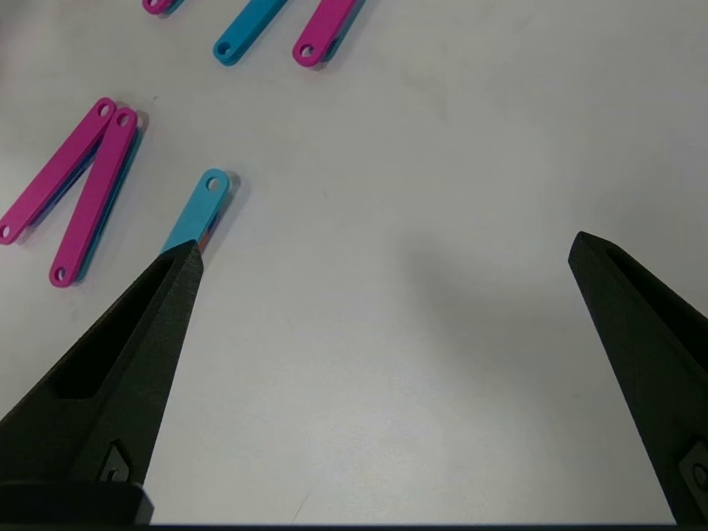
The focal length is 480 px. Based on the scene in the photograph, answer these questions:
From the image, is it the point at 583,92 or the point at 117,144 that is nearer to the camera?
the point at 583,92

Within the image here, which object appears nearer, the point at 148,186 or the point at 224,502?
the point at 224,502

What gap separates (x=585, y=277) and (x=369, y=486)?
0.587ft

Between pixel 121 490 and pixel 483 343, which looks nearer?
pixel 121 490

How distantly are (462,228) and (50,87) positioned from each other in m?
0.330

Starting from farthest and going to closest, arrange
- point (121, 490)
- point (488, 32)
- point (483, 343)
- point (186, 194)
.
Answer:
point (186, 194) > point (488, 32) > point (483, 343) > point (121, 490)

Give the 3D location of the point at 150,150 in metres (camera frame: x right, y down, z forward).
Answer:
(-0.140, -0.079, 0.328)

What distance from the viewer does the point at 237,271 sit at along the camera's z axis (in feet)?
0.959

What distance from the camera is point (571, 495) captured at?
223mm

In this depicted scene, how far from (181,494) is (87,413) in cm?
23.7

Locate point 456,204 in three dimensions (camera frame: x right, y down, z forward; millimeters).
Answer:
(56, -33, 265)

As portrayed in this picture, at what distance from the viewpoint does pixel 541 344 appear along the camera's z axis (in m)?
0.240

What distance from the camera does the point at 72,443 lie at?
68 mm

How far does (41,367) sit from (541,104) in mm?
354

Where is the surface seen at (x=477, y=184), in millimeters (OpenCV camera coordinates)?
(68, -44, 264)

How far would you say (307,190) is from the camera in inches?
11.42

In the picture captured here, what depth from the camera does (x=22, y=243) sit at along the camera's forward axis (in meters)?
0.343

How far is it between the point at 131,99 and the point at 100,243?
0.105m

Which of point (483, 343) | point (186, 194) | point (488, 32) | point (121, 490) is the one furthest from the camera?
point (186, 194)

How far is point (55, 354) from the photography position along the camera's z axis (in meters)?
0.317

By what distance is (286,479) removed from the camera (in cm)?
26.0

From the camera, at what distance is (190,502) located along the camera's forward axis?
272 millimetres

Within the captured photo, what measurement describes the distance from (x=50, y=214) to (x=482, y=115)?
0.302 meters
